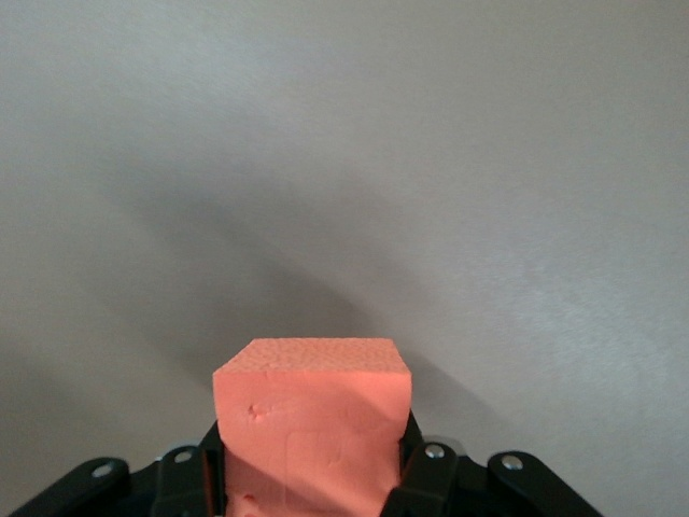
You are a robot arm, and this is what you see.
> How far into the scene is the orange-red block at <312, 425>, counting from the camera?
Approximately 4.7 inches.
> Okay, the point at <307, 469> versus the point at <515, 420>: which one's closer to the camera?
That's the point at <307, 469>.
> If I'm looking through this camera, how far away is the point at <451, 135>?
The depth is 8.2 inches.
> Tell me the distance from the viewpoint to the point at <346, 37>.
The camera is 8.4 inches from the point at <346, 37>.
> What is the distance between the point at <168, 194> and the orange-red block at <312, 425>, measured point to point?
~6.5 inches
